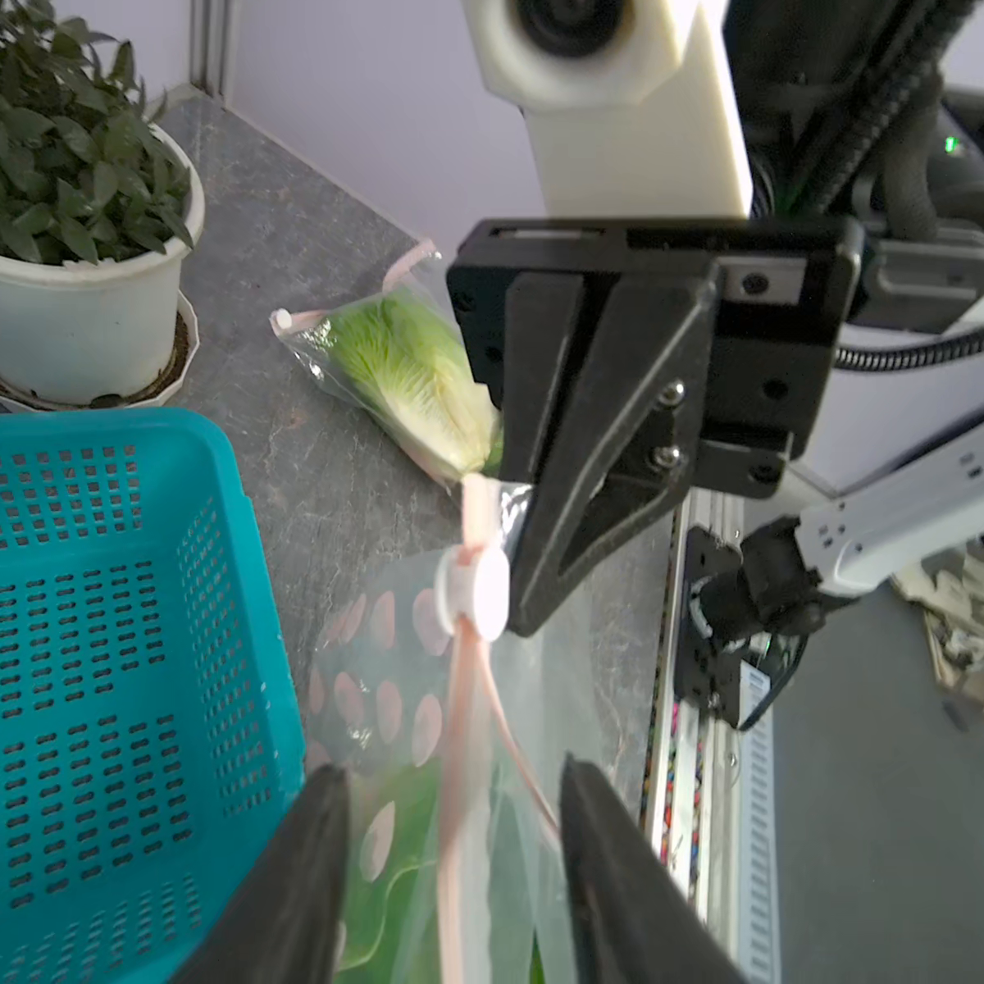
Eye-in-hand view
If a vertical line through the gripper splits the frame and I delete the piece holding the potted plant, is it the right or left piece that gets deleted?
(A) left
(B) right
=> A
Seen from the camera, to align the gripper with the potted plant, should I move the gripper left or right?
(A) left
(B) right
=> A
